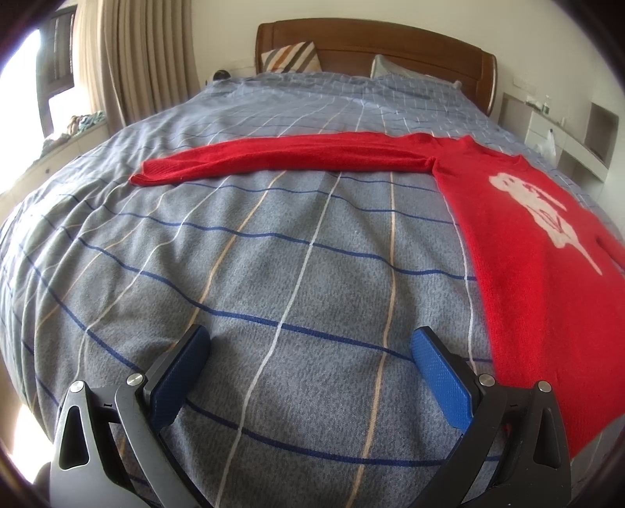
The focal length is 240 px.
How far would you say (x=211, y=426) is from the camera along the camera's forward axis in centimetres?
6.9

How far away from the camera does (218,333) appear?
0.323 ft

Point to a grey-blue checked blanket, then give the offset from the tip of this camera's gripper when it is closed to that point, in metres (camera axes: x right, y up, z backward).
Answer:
[273, 273], offset (-0.018, 0.027, 0.009)

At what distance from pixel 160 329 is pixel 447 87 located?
1677mm

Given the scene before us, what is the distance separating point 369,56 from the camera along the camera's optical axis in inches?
44.23

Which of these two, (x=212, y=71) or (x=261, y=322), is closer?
(x=261, y=322)

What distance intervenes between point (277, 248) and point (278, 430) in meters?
0.09

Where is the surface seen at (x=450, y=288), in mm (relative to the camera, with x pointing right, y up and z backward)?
(77, -16, -114)

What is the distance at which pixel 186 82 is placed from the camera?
152.5cm

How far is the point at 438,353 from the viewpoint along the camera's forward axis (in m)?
0.08

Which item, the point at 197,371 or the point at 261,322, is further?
the point at 261,322

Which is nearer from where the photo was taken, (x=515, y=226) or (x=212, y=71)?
(x=515, y=226)

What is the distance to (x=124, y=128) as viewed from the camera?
0.44 meters

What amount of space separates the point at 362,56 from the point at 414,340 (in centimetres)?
174.9

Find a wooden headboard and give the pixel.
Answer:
(371,42)

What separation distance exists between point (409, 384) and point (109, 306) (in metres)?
0.15

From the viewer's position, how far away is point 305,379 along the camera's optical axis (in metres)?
0.09

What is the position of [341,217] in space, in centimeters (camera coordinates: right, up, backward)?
(2.1, 2.8, -15.6)

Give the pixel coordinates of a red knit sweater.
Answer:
(538, 250)

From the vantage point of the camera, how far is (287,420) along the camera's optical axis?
0.07 metres
